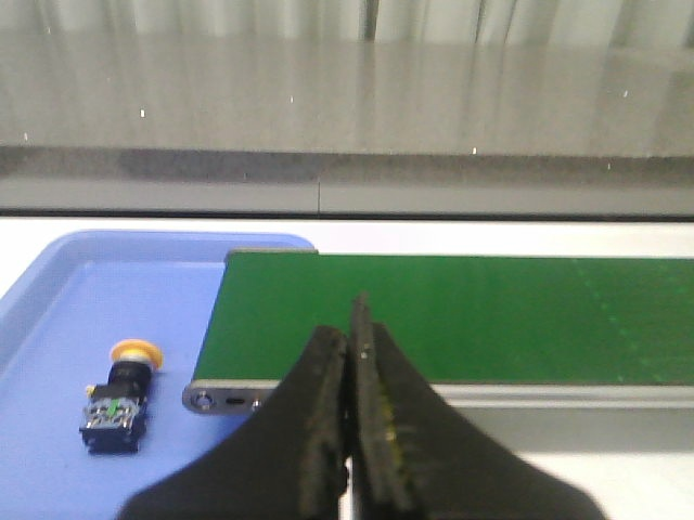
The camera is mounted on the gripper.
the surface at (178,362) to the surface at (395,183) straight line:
31.6 cm
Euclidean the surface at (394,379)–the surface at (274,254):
38.0 cm
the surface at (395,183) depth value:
62.5 cm
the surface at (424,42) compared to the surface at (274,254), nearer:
the surface at (274,254)
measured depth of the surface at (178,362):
43.8 cm
